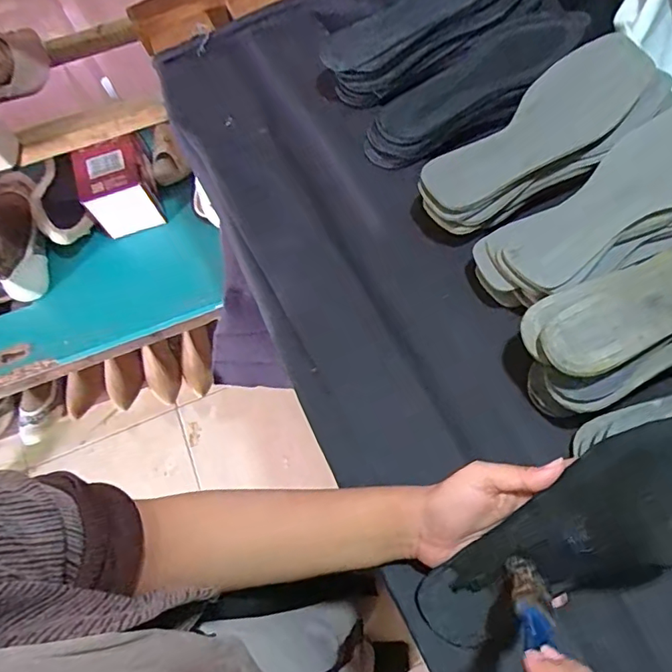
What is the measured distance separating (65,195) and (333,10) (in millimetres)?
543

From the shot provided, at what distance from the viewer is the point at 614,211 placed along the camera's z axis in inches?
16.70

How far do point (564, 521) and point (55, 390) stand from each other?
1.15 metres

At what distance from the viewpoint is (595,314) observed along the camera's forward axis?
363 millimetres

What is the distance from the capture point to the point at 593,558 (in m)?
0.30

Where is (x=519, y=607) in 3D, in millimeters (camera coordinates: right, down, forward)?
(102, 151, 271)

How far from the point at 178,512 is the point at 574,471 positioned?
0.28 metres

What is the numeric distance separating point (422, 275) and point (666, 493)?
415mm

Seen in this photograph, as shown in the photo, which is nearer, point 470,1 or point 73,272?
point 470,1

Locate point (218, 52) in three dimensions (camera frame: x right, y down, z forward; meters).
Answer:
(-0.141, -0.349, 0.688)

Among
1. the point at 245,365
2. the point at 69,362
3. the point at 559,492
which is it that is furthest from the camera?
the point at 245,365

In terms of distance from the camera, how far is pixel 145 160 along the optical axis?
37.66 inches

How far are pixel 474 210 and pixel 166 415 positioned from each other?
124.3cm

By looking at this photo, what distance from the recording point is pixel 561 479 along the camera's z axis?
30.7 centimetres

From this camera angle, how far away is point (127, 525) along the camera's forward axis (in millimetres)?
352

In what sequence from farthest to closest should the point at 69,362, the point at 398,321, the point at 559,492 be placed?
1. the point at 69,362
2. the point at 398,321
3. the point at 559,492

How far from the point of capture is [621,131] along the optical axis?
47.1cm

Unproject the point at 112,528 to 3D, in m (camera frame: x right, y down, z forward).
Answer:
(-0.141, 0.124, 0.342)

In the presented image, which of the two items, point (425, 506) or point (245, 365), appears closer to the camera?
point (425, 506)

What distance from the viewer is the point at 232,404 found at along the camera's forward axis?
1472 mm

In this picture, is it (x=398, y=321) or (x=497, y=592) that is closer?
(x=497, y=592)

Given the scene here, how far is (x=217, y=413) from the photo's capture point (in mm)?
1471

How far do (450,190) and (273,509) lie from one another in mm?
298
